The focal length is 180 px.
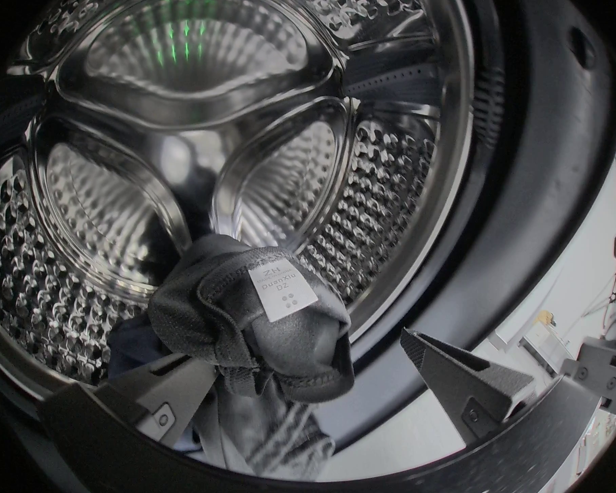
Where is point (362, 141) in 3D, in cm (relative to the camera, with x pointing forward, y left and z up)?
(25.1, -8.7, 17.0)

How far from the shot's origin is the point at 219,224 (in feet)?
0.738

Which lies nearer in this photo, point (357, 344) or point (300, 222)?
point (357, 344)

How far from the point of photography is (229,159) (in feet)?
0.623

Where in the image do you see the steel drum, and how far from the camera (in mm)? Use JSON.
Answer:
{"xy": [193, 119], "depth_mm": 146}

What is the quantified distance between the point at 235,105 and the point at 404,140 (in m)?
0.215

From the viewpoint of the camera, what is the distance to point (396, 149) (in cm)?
20.7

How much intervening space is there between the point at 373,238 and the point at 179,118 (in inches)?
11.99

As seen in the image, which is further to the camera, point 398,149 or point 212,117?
point 398,149

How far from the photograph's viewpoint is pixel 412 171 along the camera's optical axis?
0.652 feet

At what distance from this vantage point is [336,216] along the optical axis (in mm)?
336

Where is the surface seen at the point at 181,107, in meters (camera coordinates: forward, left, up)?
(0.133, 0.137, 0.147)

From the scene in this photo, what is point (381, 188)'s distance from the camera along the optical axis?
24.7 cm

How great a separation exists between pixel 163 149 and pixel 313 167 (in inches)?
9.26

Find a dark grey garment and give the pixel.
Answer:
[261, 310]

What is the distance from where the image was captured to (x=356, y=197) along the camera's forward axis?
29.2cm

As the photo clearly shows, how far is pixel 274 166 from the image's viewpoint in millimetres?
241

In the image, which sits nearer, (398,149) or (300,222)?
(398,149)

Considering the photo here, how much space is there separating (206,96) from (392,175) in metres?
0.256
